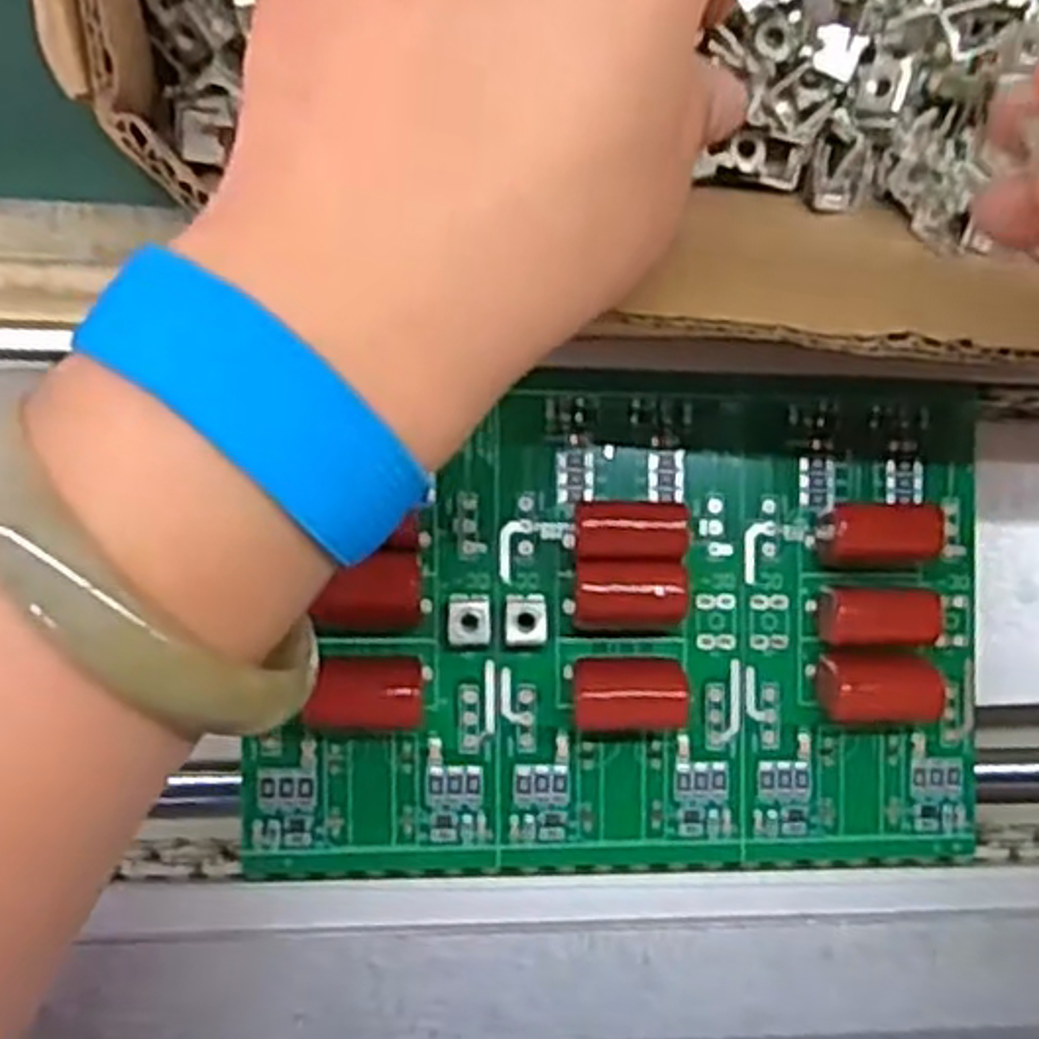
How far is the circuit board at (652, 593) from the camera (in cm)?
28.6
